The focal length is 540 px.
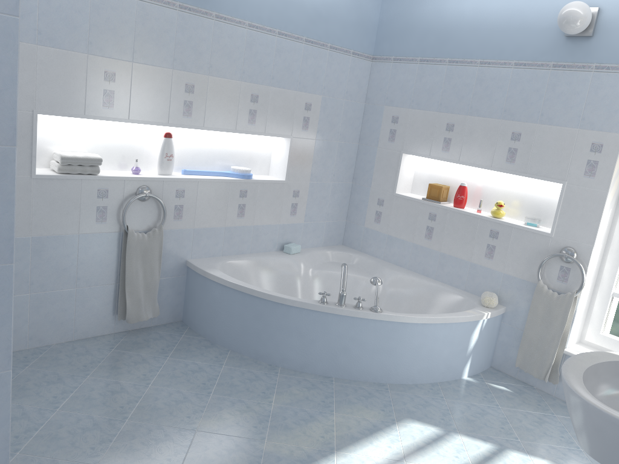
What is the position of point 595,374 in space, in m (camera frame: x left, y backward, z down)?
(-0.99, -1.86, 0.49)

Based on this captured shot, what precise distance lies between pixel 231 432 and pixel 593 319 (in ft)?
7.78

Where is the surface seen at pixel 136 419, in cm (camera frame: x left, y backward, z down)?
(82, -256, 90)

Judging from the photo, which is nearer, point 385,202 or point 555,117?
point 555,117

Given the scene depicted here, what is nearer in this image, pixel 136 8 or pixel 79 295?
pixel 136 8

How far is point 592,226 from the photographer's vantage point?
126 inches

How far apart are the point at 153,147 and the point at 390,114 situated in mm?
1869

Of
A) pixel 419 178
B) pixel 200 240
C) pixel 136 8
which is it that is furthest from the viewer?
pixel 419 178

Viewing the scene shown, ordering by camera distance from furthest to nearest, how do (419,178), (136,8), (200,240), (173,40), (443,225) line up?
(419,178) > (443,225) > (200,240) > (173,40) > (136,8)

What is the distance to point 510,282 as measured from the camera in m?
3.60

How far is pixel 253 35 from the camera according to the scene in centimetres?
354

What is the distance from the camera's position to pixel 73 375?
2.86 metres

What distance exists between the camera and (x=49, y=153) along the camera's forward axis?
305cm

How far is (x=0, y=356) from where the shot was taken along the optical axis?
1.57m

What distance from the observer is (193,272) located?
3.58 metres

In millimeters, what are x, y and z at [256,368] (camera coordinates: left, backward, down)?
(322, -3224, 820)

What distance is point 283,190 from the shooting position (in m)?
4.06

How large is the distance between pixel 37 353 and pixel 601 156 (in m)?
3.44

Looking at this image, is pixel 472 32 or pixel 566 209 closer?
pixel 566 209

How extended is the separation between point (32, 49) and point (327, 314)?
210 centimetres

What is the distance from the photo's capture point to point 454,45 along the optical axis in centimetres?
382

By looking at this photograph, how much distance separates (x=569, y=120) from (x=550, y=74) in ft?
1.05

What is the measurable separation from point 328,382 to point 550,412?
1.34 metres
